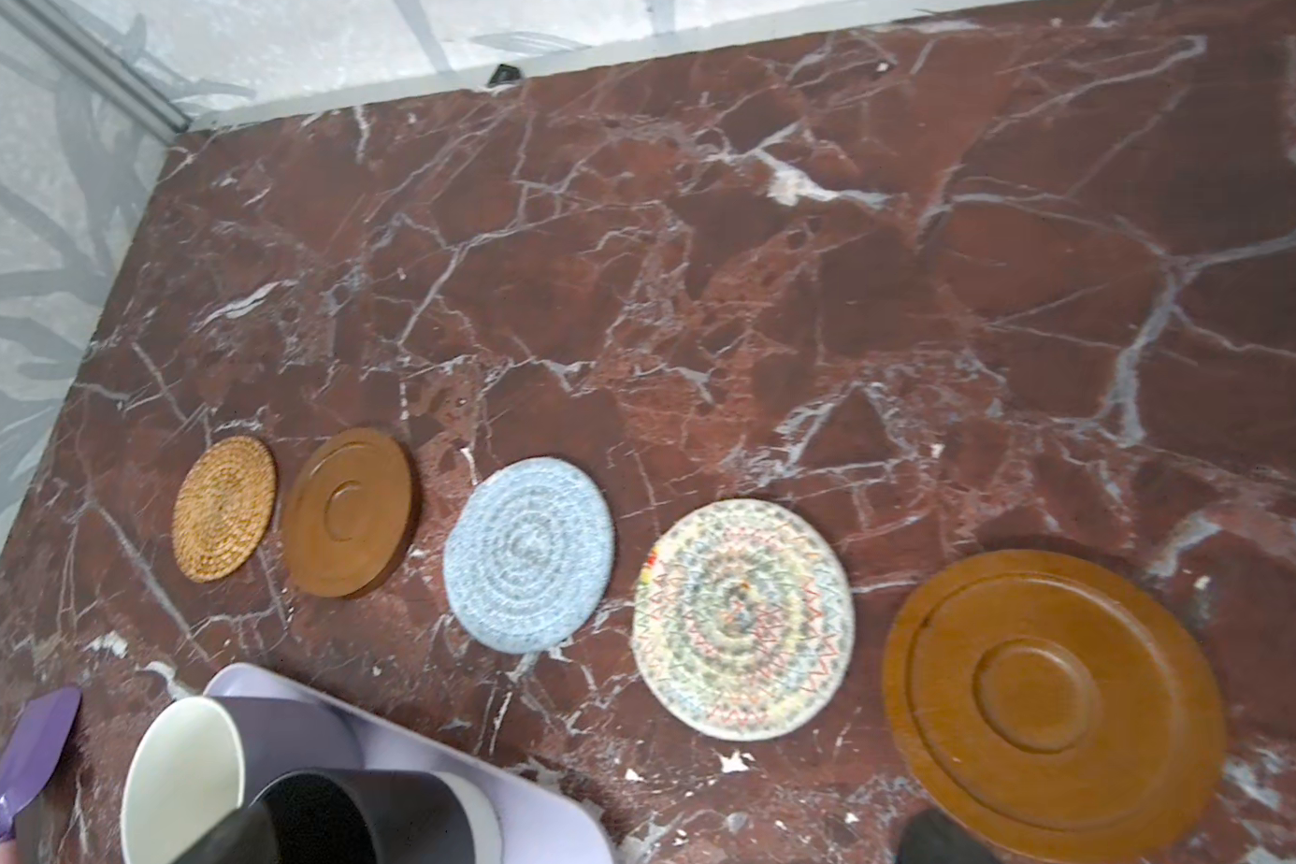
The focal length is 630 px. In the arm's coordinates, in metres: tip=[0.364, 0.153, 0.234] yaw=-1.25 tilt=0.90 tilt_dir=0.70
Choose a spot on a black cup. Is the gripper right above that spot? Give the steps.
Black cup: at (390, 840)
Going straight down, the gripper lands at: (778, 760)
Error right in the picture ≈ -0.136 m
Error up in the picture ≈ -0.024 m
Picture right, in the arm's axes = (cos(yaw), sin(yaw)) = (cos(-1.25), sin(-1.25)) = (0.315, -0.949)
Picture up, in the arm's axes = (-sin(yaw), cos(yaw)) = (0.949, 0.315)
Move = error right × picture right + error up × picture up = -0.136 × (0.315, -0.949) + (-0.024) × (0.949, 0.315) = (-0.066, 0.122) m
New position = tip + move = (0.364, 0.153) + (-0.066, 0.122) = (0.298, 0.275) m
Length of the move = √((-0.066)² + 0.122²) = 0.139 m
Lined up (within 0.02 m)? 0.139 ≥ 0.02, so no
